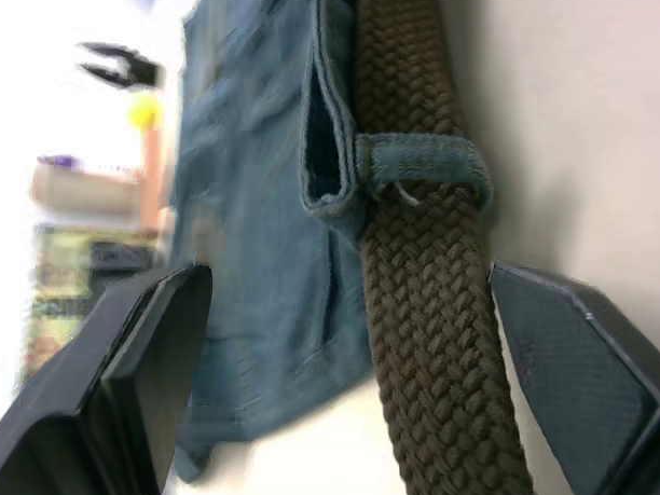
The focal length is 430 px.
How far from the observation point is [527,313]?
7.7 cm

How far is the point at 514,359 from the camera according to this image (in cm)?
8.1

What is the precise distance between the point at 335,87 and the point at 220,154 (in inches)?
10.17

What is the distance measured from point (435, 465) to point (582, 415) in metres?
0.029

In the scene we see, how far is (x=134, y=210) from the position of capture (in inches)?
27.10

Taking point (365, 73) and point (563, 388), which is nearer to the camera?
point (563, 388)

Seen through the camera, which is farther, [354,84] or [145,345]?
[354,84]

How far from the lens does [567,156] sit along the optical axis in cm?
11.2

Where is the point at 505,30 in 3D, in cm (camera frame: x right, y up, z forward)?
(5.6, 6.9, 13.3)

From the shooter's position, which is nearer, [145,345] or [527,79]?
[145,345]

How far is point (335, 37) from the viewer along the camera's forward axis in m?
0.118

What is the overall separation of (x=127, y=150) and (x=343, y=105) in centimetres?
75.2

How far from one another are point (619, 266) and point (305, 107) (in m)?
0.087

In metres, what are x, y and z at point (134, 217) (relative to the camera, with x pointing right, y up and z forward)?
(-0.322, 0.049, 0.689)

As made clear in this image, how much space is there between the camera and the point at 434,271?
9.6 centimetres

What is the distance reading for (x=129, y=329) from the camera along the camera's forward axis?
61mm

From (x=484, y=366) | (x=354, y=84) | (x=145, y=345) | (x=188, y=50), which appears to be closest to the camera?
(x=145, y=345)

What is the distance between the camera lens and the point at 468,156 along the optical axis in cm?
10.4

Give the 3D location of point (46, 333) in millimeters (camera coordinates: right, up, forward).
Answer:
(-377, -115, 554)

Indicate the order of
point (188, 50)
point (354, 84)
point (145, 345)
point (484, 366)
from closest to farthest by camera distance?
point (145, 345), point (484, 366), point (354, 84), point (188, 50)

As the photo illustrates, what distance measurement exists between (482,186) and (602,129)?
0.035 m

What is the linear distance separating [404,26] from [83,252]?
62.9 cm

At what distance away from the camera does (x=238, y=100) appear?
0.320 meters
